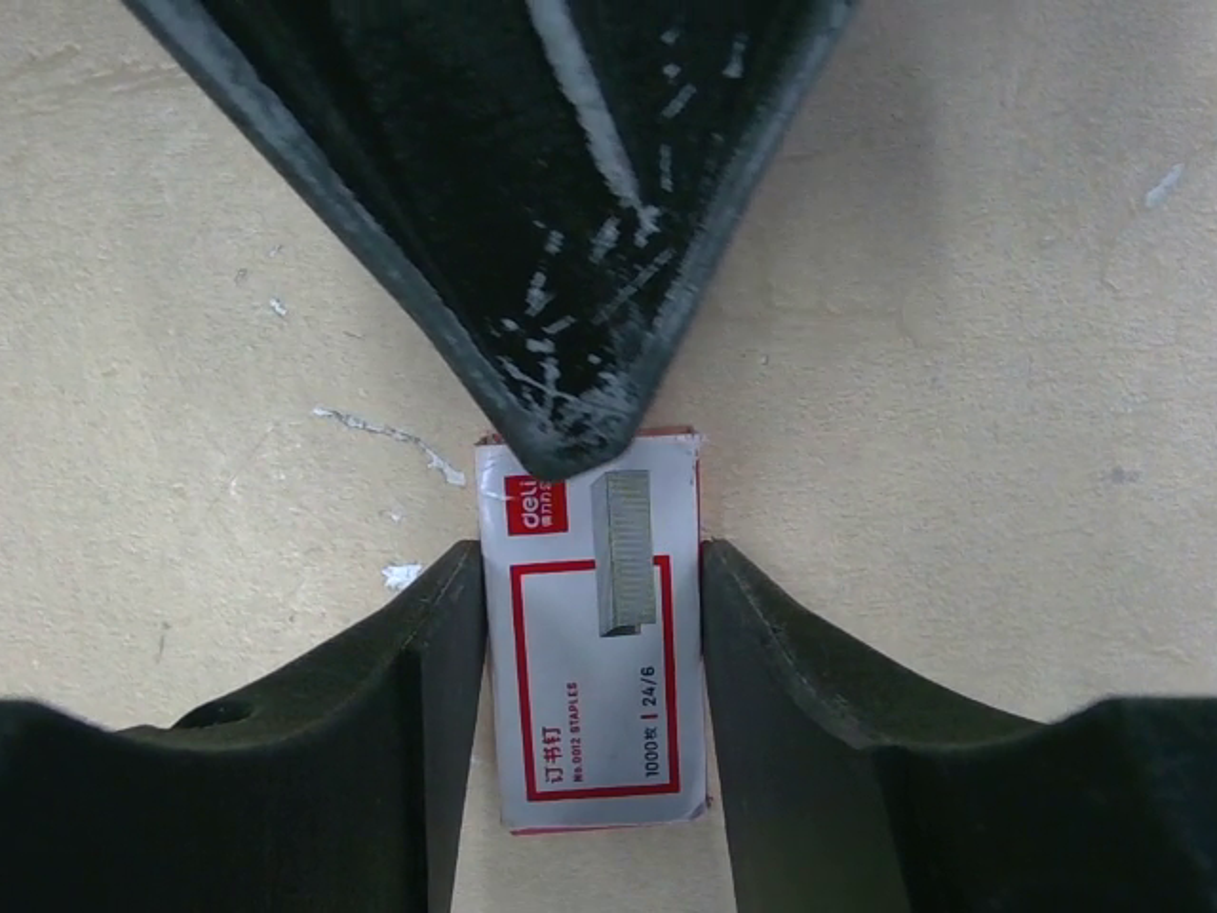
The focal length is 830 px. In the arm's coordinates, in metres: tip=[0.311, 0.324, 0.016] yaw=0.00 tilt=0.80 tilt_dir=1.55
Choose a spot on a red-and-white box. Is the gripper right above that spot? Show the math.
Red-and-white box: pixel (599, 679)
Going straight down, the gripper lands at: (592, 554)
Gap right in the image ~ 0.001 m
Gap up in the image ~ -0.019 m
Image right, in the arm's axes = (cos(yaw), sin(yaw)) = (cos(0.00), sin(0.00)) = (1.000, 0.000)
Image up, in the arm's axes = (-sin(yaw), cos(yaw)) = (0.000, 1.000)
Move = gap right * image right + gap up * image up = 0.001 * (1.000, 0.000) + (-0.019) * (0.000, 1.000) = (0.001, -0.019) m
New position = tip + move = (0.311, 0.324) + (0.001, -0.019) = (0.312, 0.305) m
Length of the move = sqrt(0.001**2 + (-0.019)**2) = 0.019 m
Lined up (within 0.02 m)? 0.019 < 0.02, so yes
